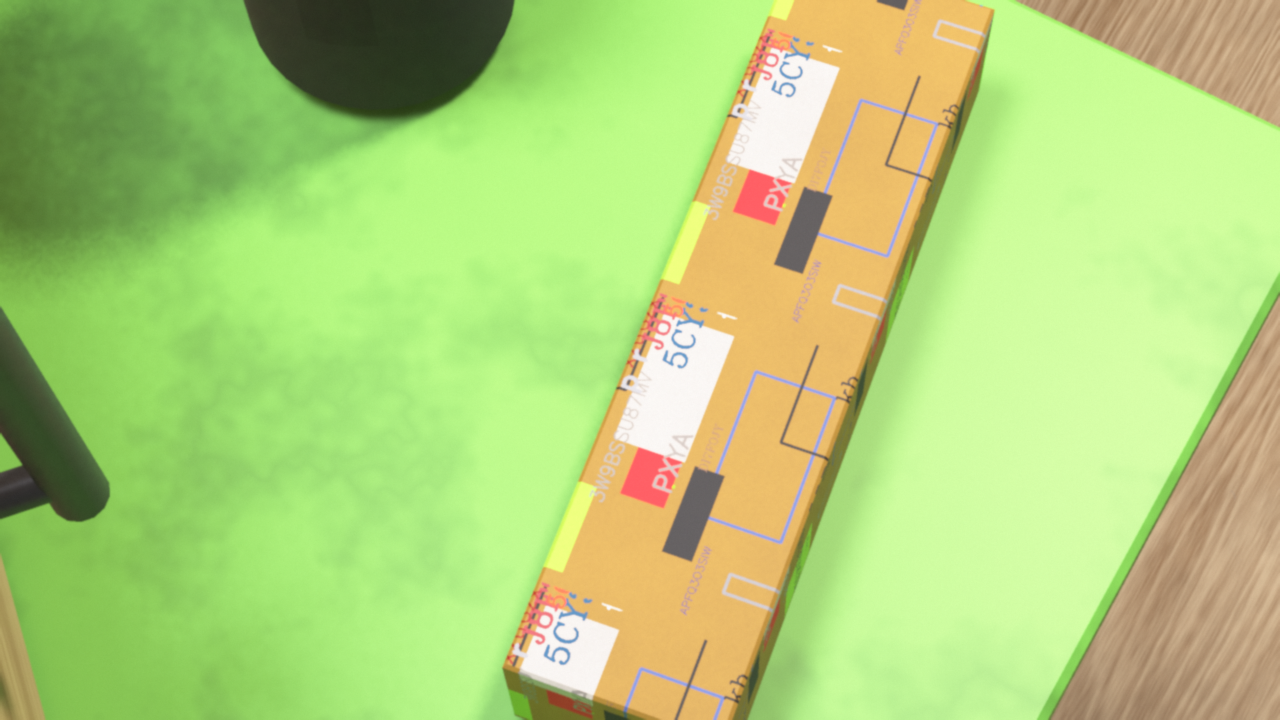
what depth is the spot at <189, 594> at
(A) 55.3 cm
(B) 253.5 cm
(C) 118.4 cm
A
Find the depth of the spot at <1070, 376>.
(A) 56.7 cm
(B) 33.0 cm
A
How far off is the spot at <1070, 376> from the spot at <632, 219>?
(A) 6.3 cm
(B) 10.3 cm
B
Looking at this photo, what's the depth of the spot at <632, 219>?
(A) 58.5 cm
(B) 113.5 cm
A
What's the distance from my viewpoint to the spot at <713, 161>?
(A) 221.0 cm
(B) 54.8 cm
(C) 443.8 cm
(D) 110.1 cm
B
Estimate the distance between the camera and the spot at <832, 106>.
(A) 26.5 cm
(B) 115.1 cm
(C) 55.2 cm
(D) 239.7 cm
C
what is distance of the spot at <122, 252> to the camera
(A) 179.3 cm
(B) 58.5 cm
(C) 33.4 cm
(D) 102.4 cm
B
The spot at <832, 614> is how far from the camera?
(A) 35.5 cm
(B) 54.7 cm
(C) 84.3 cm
B
